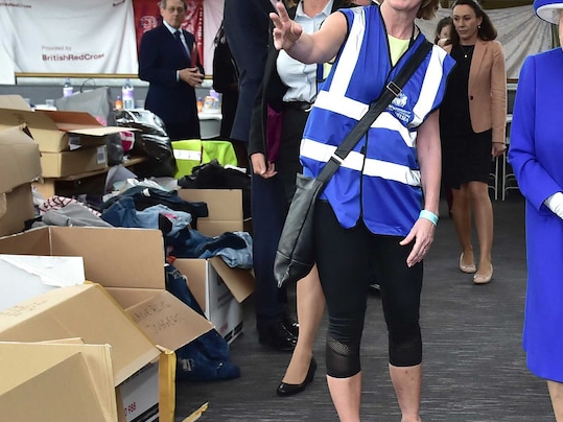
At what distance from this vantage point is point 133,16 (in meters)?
9.23

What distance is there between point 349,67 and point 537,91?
477 millimetres

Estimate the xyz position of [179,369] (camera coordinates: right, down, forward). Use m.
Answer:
(-0.34, 0.53, 3.03)

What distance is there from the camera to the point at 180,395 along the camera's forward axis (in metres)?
2.92

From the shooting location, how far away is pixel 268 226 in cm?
322

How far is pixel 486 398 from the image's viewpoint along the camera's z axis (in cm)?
290

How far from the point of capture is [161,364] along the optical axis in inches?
91.2

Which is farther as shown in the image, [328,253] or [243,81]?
[243,81]

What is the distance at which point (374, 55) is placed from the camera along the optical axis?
214 cm

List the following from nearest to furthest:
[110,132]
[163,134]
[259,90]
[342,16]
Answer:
[342,16]
[259,90]
[110,132]
[163,134]

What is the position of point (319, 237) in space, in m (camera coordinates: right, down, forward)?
(0.09, 0.06, 2.17)

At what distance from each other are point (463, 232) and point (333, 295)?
2988 millimetres

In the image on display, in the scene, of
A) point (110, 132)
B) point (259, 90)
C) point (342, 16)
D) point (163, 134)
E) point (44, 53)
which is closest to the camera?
point (342, 16)

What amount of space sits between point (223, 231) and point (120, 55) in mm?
5654

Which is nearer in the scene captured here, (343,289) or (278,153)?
(343,289)

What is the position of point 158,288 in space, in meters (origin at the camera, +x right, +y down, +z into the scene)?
(-0.37, 0.23, 2.74)

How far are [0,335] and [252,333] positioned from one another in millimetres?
1830

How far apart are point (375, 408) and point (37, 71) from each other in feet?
23.9

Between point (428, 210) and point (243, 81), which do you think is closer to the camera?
point (428, 210)

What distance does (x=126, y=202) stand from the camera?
344cm

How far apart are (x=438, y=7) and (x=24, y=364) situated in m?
1.32

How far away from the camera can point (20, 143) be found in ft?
10.2

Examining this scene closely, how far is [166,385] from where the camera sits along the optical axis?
231 centimetres
